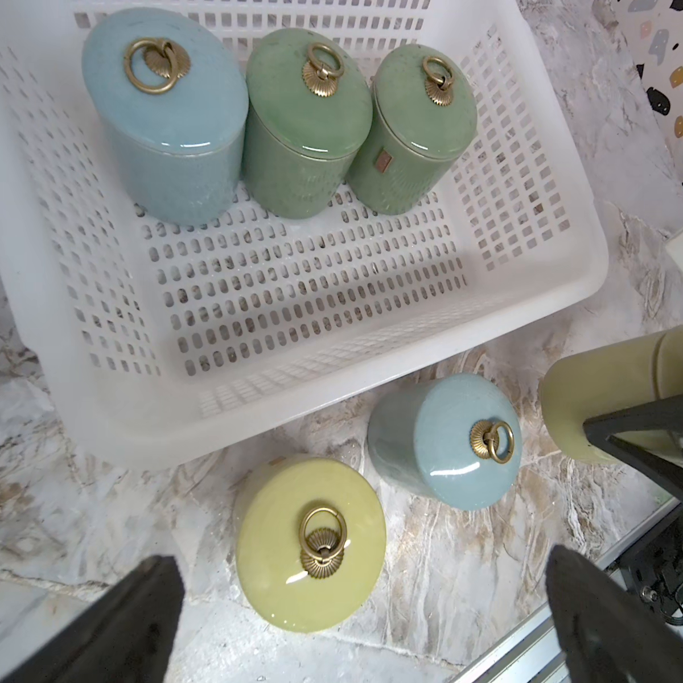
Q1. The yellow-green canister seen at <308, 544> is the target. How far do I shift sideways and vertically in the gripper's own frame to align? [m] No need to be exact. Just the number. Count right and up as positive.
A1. (-0.03, -0.07)

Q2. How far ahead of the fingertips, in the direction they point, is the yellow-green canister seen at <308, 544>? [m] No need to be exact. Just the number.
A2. 0.06

